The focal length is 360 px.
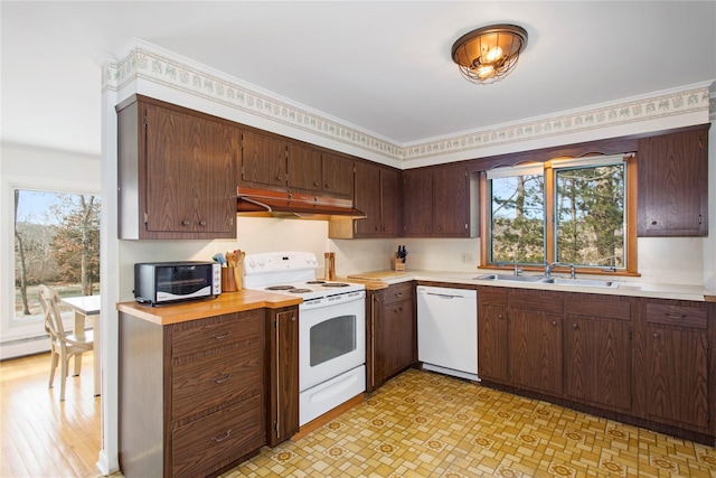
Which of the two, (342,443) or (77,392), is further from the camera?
(77,392)

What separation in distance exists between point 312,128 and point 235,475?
2.58 m

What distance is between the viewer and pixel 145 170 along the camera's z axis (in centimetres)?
206

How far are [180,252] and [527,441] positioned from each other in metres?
2.65

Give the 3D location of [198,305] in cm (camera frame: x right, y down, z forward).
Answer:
(-94, 39, 214)

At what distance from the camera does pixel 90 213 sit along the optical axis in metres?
4.94

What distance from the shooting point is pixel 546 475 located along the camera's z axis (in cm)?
208

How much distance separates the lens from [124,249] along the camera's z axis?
222 centimetres

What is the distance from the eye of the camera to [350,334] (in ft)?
9.73

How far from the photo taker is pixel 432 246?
4.30 m

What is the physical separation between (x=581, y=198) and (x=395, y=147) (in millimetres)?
1947

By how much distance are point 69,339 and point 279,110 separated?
282 centimetres

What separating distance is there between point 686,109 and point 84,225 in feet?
21.4

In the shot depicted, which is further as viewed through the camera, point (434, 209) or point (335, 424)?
point (434, 209)

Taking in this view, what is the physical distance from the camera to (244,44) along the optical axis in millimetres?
2090

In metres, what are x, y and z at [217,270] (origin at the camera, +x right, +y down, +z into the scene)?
(-0.90, 0.20, 2.34)

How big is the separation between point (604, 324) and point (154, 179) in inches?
127

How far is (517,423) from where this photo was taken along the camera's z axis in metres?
2.67

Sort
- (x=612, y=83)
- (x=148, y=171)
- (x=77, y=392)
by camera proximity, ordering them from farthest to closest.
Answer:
(x=77, y=392), (x=612, y=83), (x=148, y=171)

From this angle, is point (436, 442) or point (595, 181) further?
point (595, 181)

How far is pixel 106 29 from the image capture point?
76.2 inches

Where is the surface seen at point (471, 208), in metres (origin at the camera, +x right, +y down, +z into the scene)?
(1.18, -0.31, 3.79)

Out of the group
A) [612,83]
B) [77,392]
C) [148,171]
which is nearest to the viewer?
[148,171]
